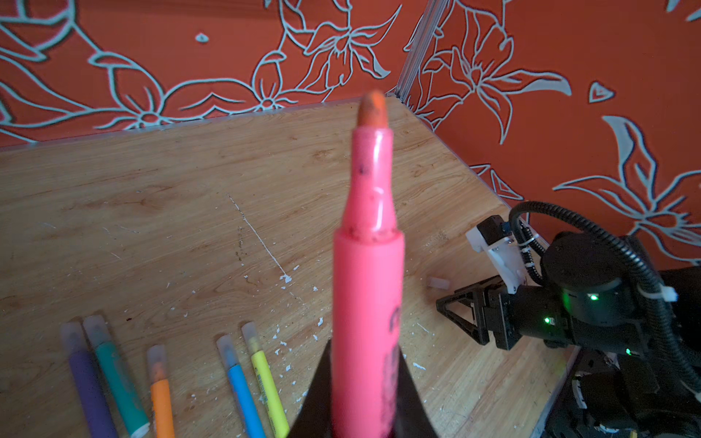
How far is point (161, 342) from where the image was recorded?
0.288 meters

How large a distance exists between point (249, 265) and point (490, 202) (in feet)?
1.812

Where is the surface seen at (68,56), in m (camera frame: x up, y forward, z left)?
(0.212, 0.360, 0.424)

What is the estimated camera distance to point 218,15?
1.407 ft

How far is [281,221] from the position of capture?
0.422 meters

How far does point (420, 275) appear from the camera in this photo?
43.4 centimetres

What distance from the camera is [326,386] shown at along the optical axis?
2.73 inches

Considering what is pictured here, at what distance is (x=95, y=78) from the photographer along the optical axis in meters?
0.393

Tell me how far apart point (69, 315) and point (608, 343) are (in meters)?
0.572

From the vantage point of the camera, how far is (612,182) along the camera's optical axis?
0.514 metres

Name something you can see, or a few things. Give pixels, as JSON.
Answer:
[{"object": "pink-red marker pen", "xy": [368, 265]}]

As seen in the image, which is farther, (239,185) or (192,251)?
(239,185)

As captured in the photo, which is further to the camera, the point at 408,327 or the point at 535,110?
the point at 535,110

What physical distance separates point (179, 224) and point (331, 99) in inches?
19.66

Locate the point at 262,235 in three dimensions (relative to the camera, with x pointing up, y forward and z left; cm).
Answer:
(-3.7, 39.9, 15.2)

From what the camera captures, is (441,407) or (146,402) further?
(441,407)

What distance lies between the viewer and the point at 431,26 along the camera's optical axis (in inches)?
27.55

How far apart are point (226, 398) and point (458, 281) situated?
38.2cm
